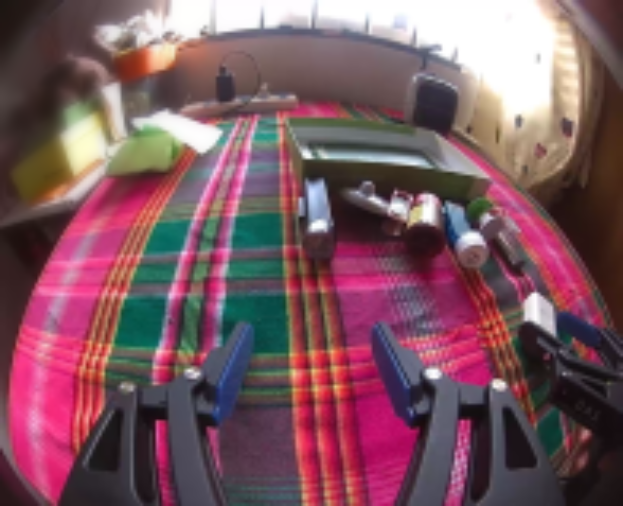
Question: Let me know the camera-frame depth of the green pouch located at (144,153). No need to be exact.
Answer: 207 millimeters

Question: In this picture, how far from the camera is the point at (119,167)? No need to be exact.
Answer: 202 millimeters

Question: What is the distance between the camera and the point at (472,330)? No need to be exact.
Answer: 131 millimeters

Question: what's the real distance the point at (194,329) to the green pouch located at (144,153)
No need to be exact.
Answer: 225 millimeters

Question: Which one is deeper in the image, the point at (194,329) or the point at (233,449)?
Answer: The point at (194,329)

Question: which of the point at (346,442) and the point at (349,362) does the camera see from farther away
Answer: The point at (349,362)

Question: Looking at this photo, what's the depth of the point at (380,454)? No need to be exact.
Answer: 84 millimeters

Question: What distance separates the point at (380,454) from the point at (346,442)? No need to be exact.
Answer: 18 millimeters

